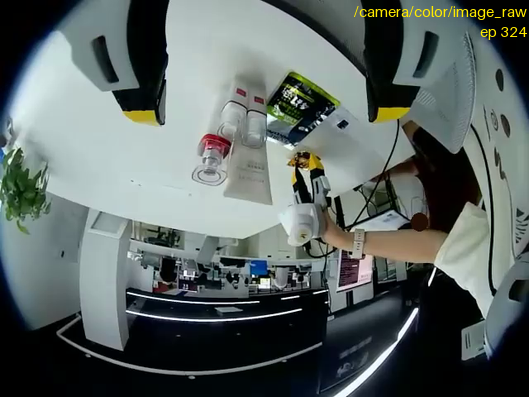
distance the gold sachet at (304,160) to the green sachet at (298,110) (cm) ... 13.5
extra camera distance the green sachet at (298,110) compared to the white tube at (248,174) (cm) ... 7.9
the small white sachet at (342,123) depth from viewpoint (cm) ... 31.6
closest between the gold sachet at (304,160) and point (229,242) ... gold sachet at (304,160)
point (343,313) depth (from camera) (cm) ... 46.4
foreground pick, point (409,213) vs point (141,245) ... point (409,213)
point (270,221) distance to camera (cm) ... 88.9
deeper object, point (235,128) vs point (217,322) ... point (217,322)
